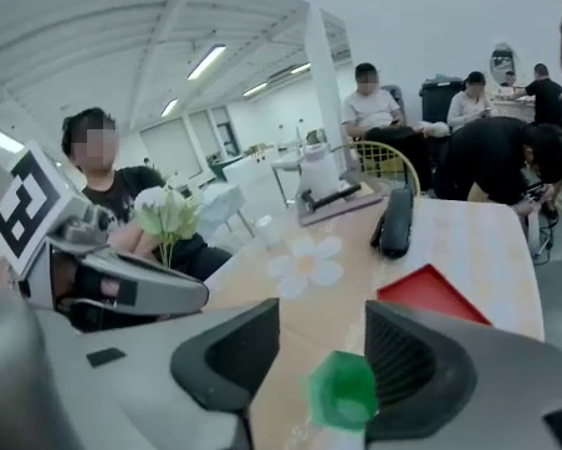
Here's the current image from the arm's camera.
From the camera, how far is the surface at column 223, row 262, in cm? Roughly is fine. 73cm
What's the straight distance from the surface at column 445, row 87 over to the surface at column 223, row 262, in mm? 2616mm
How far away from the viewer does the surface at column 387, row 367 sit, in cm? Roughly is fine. 7cm
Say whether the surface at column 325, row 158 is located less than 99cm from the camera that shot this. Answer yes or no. yes
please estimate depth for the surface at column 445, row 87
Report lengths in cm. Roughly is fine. 121cm
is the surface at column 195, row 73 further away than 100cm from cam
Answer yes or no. yes
